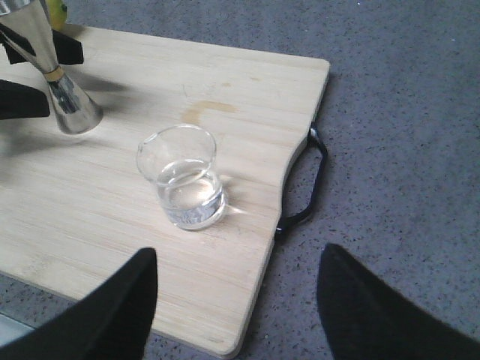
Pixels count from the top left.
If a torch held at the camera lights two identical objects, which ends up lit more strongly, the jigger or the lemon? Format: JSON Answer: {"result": "the jigger"}
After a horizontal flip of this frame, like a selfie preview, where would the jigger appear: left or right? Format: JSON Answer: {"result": "right"}
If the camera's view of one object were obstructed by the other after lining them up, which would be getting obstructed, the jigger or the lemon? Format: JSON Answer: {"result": "the lemon"}
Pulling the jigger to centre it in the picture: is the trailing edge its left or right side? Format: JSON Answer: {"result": "left"}
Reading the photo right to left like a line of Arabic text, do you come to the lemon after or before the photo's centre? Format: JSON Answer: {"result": "after"}
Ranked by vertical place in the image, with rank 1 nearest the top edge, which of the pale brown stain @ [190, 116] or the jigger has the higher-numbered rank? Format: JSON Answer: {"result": "the pale brown stain"}
